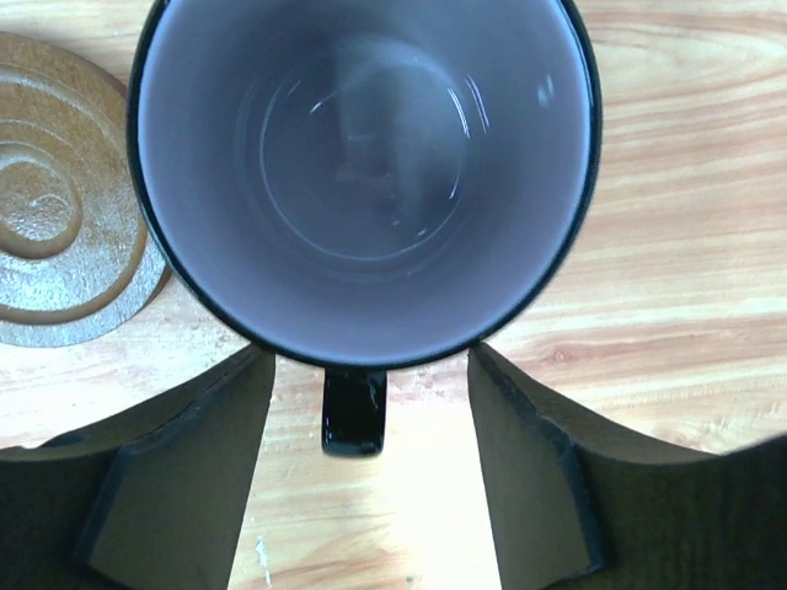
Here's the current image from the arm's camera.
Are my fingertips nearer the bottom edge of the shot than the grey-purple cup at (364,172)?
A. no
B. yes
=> B
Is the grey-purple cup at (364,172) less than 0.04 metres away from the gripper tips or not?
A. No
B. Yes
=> A
